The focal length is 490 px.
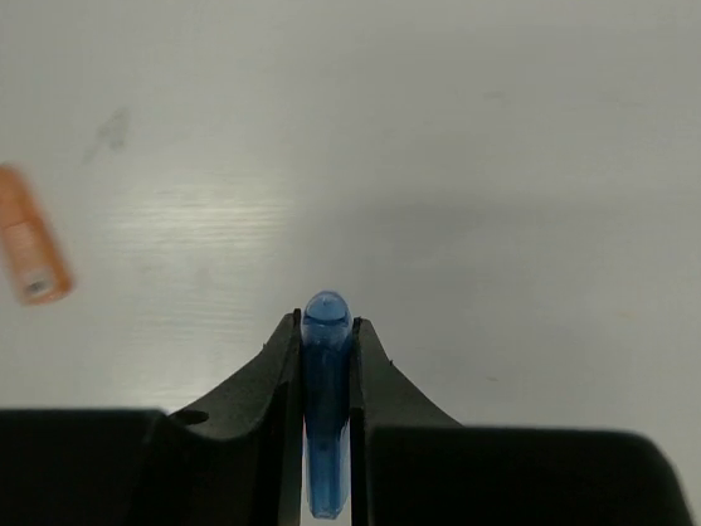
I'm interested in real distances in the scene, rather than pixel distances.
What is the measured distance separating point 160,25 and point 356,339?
267mm

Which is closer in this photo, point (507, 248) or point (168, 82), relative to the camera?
point (168, 82)

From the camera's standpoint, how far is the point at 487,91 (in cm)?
31.6

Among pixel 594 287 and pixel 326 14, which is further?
pixel 594 287

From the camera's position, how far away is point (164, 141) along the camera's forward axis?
0.30 meters

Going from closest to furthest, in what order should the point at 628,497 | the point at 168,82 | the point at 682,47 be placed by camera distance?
the point at 628,497 < the point at 168,82 < the point at 682,47

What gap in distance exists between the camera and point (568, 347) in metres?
0.33

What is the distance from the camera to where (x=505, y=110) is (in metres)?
0.32

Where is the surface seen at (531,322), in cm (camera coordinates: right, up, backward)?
(12.2, -4.0, -33.1)

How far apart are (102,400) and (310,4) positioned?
28.3cm

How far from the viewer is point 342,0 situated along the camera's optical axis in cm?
30.5

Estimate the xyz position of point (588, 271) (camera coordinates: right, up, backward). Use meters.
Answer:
(0.161, -0.006, -0.331)

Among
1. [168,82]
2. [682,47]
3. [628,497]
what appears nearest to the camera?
[628,497]

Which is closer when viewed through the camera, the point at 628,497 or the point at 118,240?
the point at 628,497

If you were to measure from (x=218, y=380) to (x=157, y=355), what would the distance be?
1.64 inches

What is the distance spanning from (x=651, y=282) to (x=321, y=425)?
302mm

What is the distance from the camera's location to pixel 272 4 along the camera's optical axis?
30.2 cm

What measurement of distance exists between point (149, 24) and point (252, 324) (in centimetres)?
19.4

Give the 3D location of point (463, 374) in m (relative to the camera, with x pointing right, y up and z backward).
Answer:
(0.076, -0.075, -0.331)

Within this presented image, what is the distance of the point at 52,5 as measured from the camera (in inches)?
11.54

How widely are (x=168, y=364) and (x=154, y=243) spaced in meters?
0.08

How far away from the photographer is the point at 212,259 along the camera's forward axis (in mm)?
313

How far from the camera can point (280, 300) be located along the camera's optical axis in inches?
12.52
